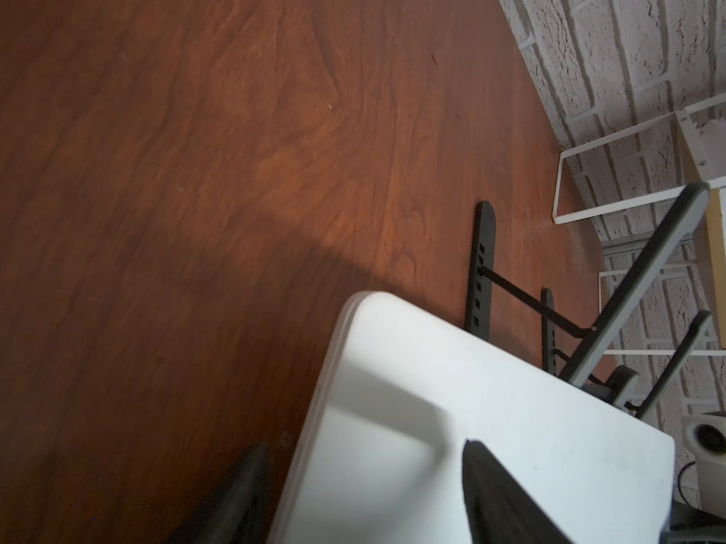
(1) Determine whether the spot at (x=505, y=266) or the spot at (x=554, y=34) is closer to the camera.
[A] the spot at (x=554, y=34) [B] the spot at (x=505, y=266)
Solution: B
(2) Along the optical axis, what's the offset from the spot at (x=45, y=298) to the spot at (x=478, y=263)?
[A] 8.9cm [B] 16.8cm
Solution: B
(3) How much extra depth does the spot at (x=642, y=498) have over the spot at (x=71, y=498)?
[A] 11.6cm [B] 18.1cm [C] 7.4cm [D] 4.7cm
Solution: A
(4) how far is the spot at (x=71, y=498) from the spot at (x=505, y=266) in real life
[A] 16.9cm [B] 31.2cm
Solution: B
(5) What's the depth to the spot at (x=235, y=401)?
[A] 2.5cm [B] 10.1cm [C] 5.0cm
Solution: B
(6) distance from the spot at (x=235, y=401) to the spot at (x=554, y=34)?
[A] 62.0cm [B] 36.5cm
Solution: A
